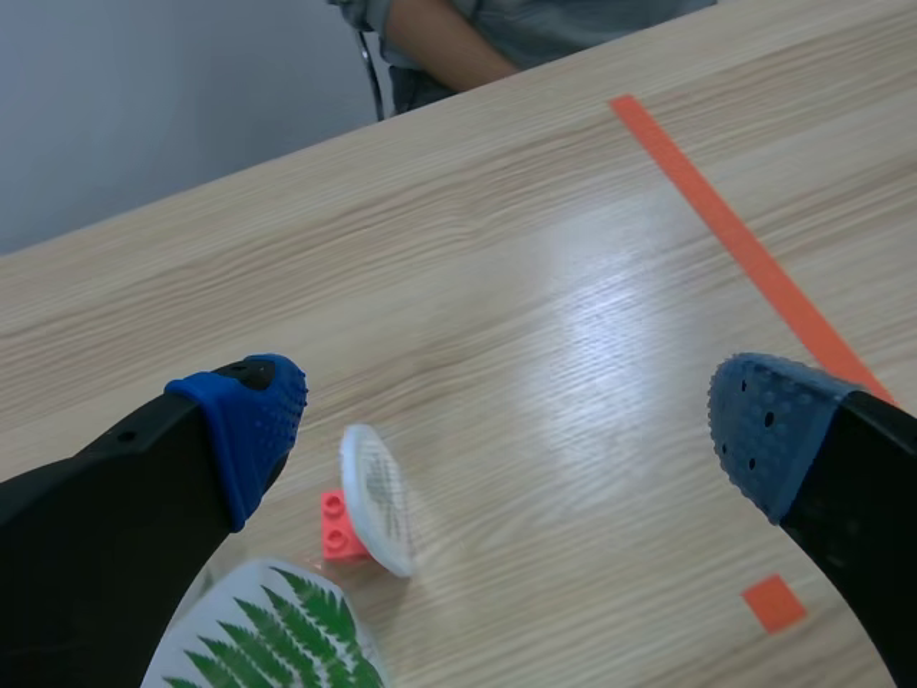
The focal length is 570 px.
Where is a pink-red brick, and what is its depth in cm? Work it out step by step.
Location: (335, 525)
Edges: (321, 497), (348, 562)
Size in pixels = √((348 - 321)² + (562 - 497)²) = 70 px
Actual size ≈ 3.3 cm
Distance = focal length · actual size / size in pixels = 570 · 3.3 / 70 = 26.9 cm
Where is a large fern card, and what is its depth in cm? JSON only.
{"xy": [272, 634], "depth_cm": 24.6}
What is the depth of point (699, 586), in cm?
25.4
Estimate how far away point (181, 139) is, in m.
0.921
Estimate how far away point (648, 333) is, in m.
0.318
